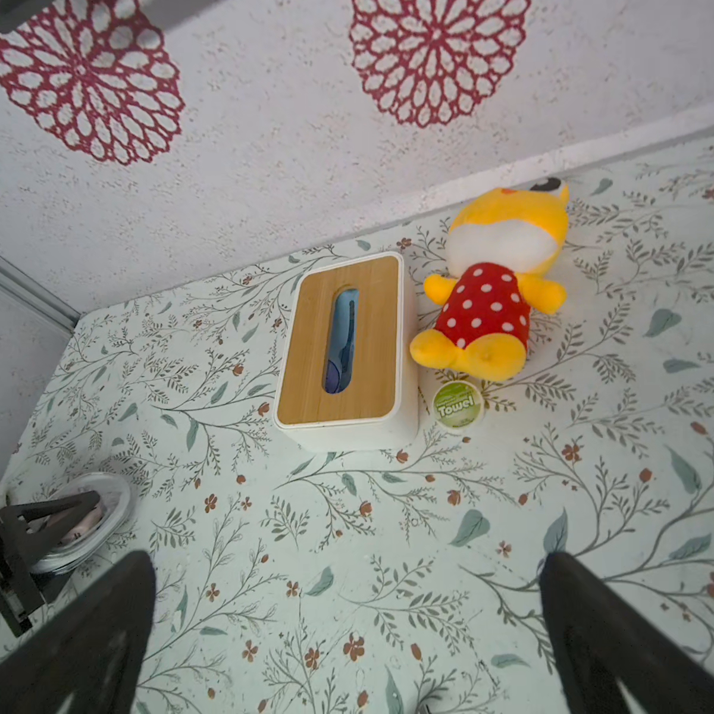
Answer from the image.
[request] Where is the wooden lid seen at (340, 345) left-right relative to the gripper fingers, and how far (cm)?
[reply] left 1.1 cm
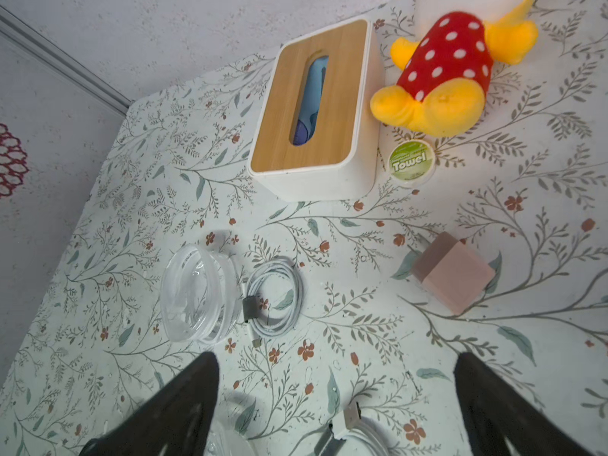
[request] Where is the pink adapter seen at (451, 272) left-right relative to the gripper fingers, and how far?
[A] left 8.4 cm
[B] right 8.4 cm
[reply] [B]
